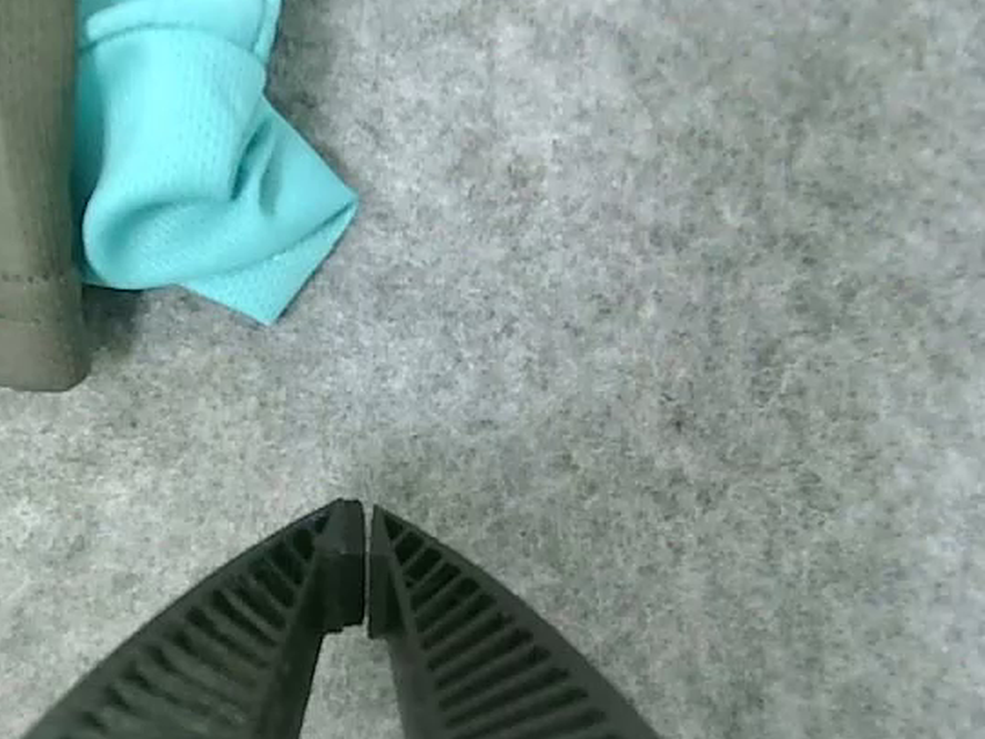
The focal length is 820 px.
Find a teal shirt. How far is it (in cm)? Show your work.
Position in the image: (193, 173)
Endpoints: (71, 139), (303, 139)
Span in pixels = 303 - 71 = 232 px
True span ≈ 3.4 cm
Distance from the camera = focal length * true span / span in pixels = 820 * 3.4 / 232 = 12.0 cm
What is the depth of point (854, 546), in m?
0.136
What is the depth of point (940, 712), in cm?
13.1
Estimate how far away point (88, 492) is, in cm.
13.6
